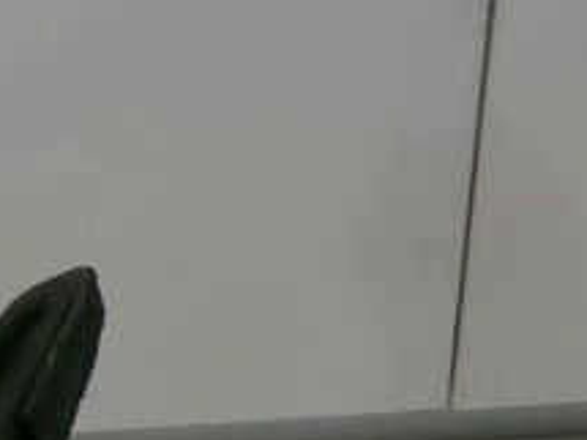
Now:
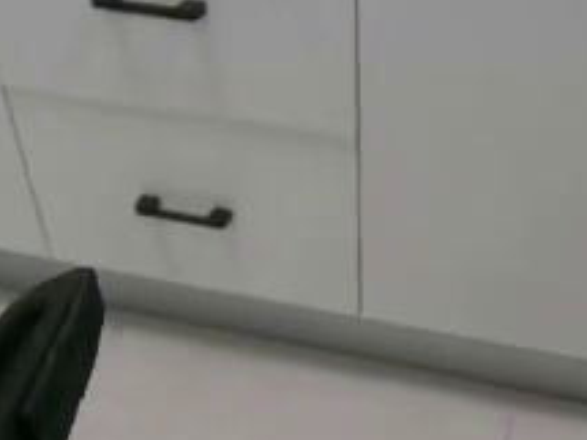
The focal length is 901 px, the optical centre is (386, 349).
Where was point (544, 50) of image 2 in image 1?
[150, 116]
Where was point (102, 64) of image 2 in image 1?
out of view
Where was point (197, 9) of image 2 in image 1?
out of view
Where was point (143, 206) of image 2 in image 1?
out of view
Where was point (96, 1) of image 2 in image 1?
out of view
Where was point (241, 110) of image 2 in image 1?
out of view
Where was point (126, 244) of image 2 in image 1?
out of view
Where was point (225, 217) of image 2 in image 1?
out of view
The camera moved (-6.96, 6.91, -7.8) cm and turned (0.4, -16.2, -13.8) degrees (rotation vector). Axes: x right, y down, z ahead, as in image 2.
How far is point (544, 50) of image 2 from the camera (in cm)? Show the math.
Match in image 1: (150, 116)
Lens distortion: small
Without the rotation = (150, 116) rotated by (-0.4, 16.2, 13.8) degrees = (467, 110)
Parallax in x = 467 - 544 = -77 px
Pixels from centre = 467 - 386 = 81 px
Depth = (focal length * move right - pixels from centre * move ahead) / parallax = (901 * (-6.96) - 81 * (-7.8)) / (-77) = (-6270.96 - (-631.8)) / (-77) = -5639.16 / (-77) = 73.2 cm
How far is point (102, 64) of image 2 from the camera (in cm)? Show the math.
Match in image 1: out of view, so can't triangulate
Depth ≈ 84.6 cm
